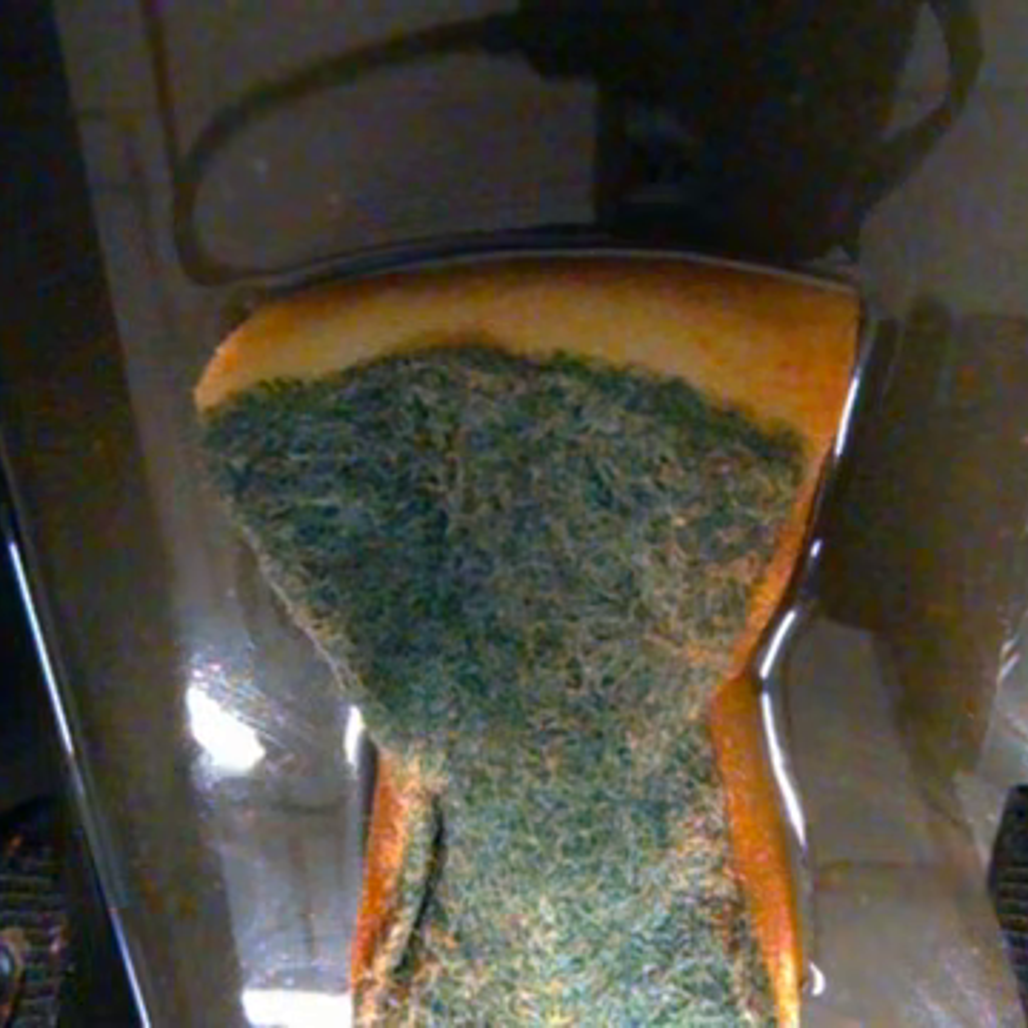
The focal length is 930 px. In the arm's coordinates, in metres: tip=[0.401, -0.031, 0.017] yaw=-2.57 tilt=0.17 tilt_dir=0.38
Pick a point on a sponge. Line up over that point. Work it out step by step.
Sponge: at (512, 629)
Where the gripper would land: (529, 841)
Offset right in the picture ≈ -0.002 m
Offset up in the picture ≈ 0.025 m
Picture right, in the arm's axes = (cos(yaw), sin(yaw)) = (cos(-2.57), sin(-2.57)) = (-0.841, -0.541)
Picture up, in the arm's axes = (-sin(yaw), cos(yaw)) = (0.541, -0.841)
Move = offset right × picture right + offset up × picture up = -0.002 × (-0.841, -0.541) + 0.025 × (0.541, -0.841) = (0.015, -0.020) m
New position = tip + move = (0.401, -0.031) + (0.015, -0.020) = (0.416, -0.051) m
Length of the move = √(0.015² + (-0.020)²) = 0.025 m
Lined up to begin with (within 0.02 m)? 0.025 ≥ 0.02, so no
